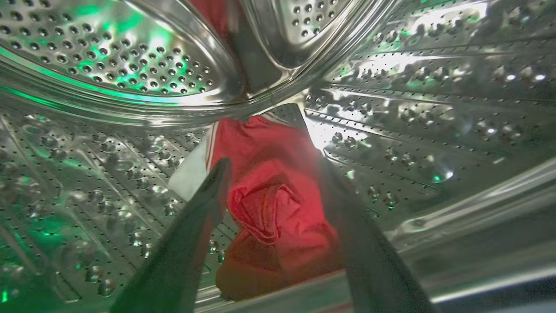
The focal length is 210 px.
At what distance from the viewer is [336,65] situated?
12.71 inches

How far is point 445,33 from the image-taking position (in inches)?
9.02

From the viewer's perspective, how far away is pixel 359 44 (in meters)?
0.304

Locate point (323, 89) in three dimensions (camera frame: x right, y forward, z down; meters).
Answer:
(0.072, 0.321, -0.093)

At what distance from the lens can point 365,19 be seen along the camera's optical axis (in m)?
0.286

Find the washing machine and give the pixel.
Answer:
(434,108)

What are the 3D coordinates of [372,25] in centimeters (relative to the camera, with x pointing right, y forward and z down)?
(13.4, 28.9, -17.4)

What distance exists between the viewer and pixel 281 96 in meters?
0.347

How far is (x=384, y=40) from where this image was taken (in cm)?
28.0

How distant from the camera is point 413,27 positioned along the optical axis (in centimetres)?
25.6

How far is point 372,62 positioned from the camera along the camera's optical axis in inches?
11.25
